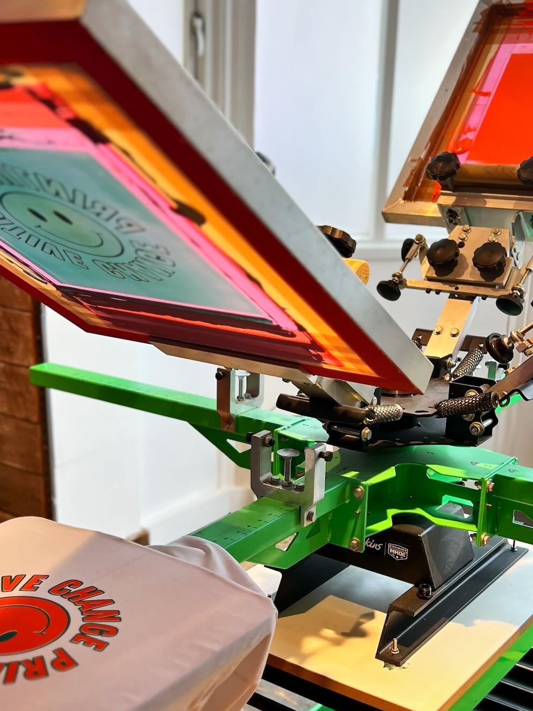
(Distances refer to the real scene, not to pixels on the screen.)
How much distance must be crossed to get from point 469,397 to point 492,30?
0.89m

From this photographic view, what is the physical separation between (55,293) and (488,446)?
2961mm

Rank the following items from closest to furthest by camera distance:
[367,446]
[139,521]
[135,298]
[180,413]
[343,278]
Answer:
[343,278]
[135,298]
[367,446]
[180,413]
[139,521]

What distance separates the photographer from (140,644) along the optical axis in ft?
3.19

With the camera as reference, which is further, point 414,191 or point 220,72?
point 220,72

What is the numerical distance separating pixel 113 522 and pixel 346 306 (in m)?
2.15

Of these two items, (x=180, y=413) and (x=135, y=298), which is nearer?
(x=135, y=298)

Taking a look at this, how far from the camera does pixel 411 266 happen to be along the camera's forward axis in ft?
12.1

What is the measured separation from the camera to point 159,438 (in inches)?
133

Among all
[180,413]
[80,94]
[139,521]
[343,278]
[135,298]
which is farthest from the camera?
[139,521]

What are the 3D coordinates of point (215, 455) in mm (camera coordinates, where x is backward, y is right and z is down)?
(-3650, -200, 394)

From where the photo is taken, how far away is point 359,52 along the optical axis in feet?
11.9

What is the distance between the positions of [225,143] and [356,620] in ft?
3.62

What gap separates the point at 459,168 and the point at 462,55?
376 mm

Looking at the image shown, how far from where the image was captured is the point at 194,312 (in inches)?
49.8

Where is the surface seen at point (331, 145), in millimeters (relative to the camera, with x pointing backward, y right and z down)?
(-3668, 247, -788)

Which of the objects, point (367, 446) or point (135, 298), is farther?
point (367, 446)

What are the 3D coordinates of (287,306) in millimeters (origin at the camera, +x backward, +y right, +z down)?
(-1117, 25, -56)

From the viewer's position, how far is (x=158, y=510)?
3411mm

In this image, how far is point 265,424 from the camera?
69.2 inches

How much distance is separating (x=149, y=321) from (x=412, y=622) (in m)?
0.69

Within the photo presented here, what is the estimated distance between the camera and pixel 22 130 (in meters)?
0.89

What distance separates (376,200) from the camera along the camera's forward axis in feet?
12.3
